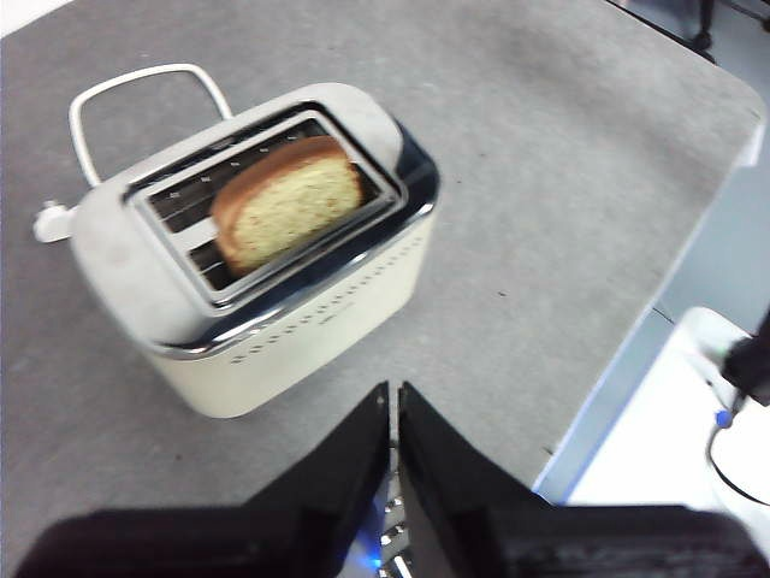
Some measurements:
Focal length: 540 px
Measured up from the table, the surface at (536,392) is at 0 inches.
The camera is 20 inches above the table.
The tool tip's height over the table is 15 inches.
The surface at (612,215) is 0 inches above the table.
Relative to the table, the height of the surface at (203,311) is 7 inches.
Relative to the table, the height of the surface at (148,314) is 7 inches.
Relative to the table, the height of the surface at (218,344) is 7 inches.
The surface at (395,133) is 7 inches above the table.
